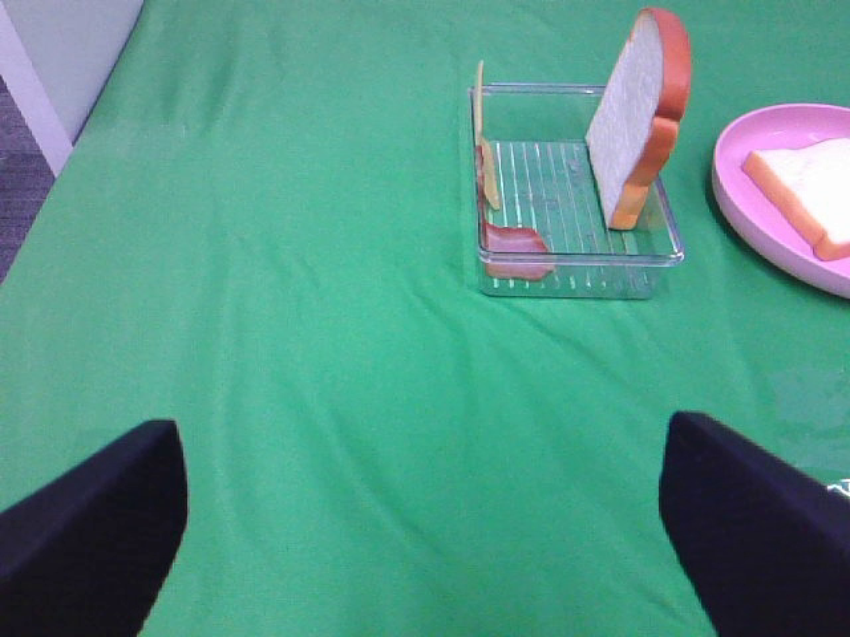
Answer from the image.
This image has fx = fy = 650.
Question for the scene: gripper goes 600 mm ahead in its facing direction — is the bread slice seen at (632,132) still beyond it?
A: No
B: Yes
A

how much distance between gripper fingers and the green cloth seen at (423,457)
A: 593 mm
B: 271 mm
B

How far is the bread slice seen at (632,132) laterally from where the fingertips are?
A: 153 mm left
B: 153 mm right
B

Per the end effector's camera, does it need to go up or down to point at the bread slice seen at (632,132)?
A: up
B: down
A

